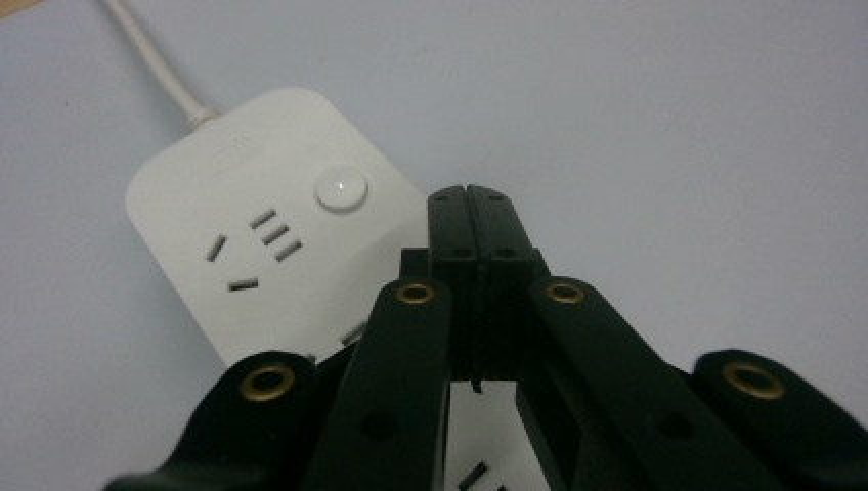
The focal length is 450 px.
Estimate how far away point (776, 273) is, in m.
0.15
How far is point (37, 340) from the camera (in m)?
0.14
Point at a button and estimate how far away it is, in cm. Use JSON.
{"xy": [342, 183], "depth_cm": 12.8}
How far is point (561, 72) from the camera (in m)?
0.19
